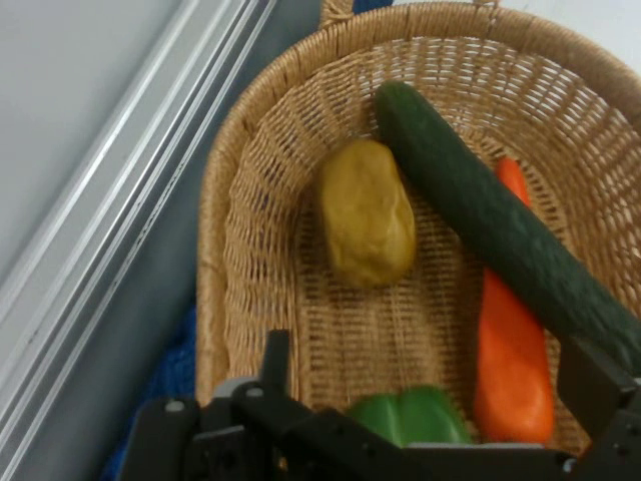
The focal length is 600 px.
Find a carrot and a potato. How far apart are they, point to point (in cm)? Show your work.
Carrot: pixel (513, 362), depth ~ 32.0 cm
Potato: pixel (368, 225), depth ~ 33.7 cm
Difference in the image plane ~ 10.4 cm
Depth difference = 33.7 - 32.0 = 1.7 cm
Straight-line distance = sqrt(difference in the image plane**2 + depth difference**2) = sqrt(10.4**2 + 1.7**2) = 10.5 cm
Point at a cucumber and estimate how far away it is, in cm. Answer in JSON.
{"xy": [501, 225], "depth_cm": 33.8}
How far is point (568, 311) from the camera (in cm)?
31.3
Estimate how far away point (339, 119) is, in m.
0.41
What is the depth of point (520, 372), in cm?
31.7
